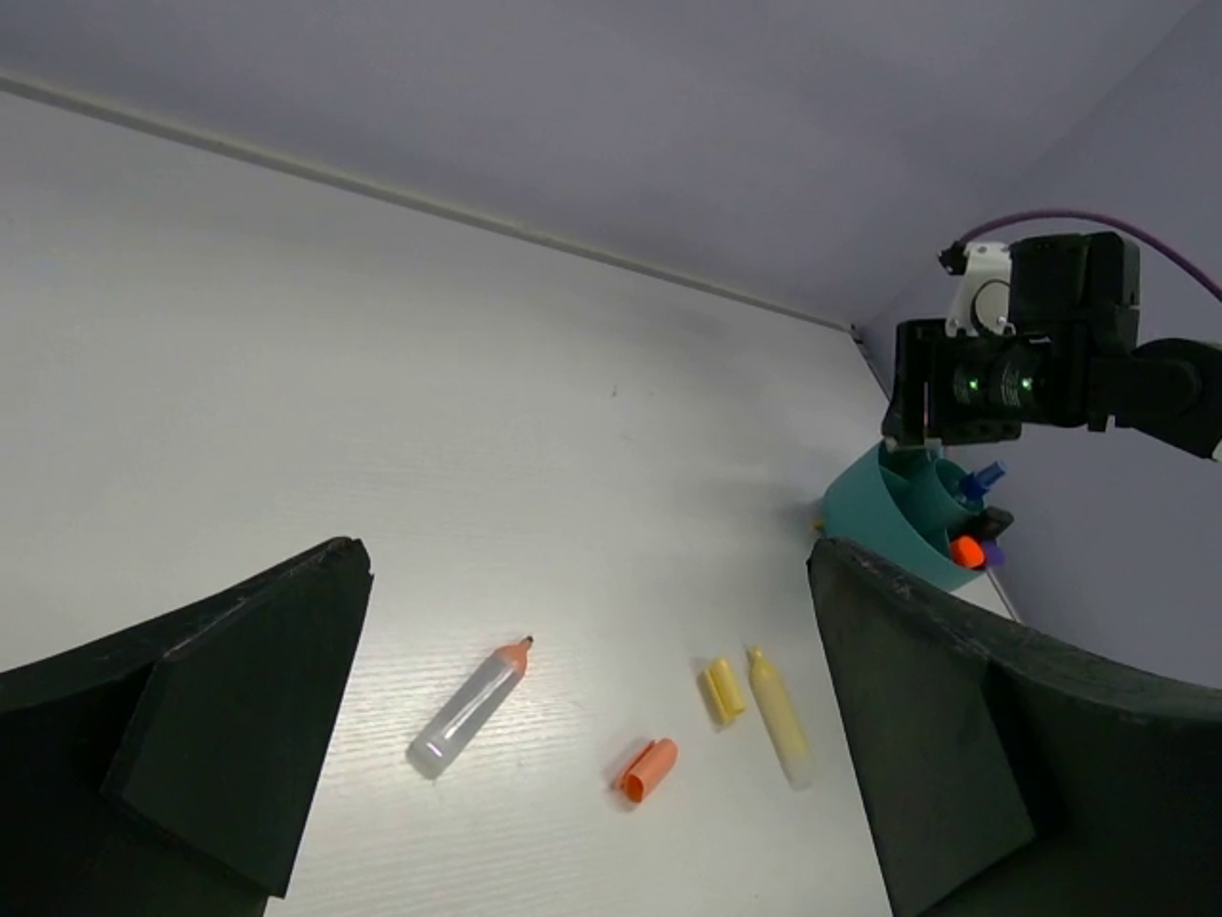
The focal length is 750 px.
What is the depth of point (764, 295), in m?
0.981
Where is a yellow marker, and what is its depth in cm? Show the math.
Pixel: (770, 692)
Opposite edges: (752, 646), (808, 787)
Apparent span = √((808 - 752)² + (787 - 646)²) = 152 px
Actual span ≈ 10.4 cm
Distance from the camera = focal length · actual span / apparent span = 750 · 10.4 / 152 = 51.3 cm
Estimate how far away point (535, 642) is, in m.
0.479
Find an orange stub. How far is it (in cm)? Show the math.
Pixel: (652, 765)
Opposite edges: (625, 792), (673, 744)
Apparent span = √((673 - 625)² + (792 - 744)²) = 68 px
Actual span ≈ 4.2 cm
Distance from the camera = focal length · actual span / apparent span = 750 · 4.2 / 68 = 46.3 cm
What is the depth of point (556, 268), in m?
0.750
